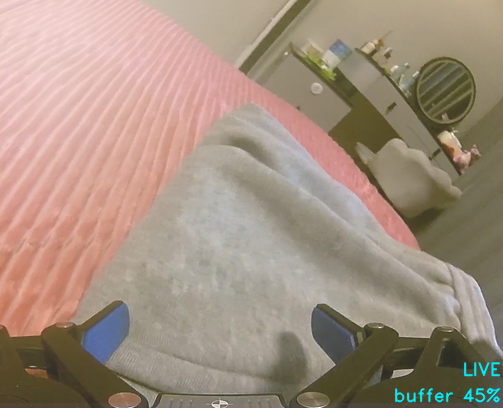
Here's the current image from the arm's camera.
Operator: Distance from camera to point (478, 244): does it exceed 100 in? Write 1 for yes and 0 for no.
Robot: 0
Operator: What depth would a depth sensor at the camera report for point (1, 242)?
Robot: About 5.3 in.
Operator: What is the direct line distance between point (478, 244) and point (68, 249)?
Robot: About 67.4 in.
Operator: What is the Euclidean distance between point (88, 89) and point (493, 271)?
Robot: About 63.7 in.
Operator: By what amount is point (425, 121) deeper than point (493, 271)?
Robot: About 26.5 in.
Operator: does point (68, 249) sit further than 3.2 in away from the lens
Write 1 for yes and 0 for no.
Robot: 1
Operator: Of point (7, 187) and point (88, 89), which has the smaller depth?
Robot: Point (7, 187).
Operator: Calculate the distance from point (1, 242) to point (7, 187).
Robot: About 1.6 in.
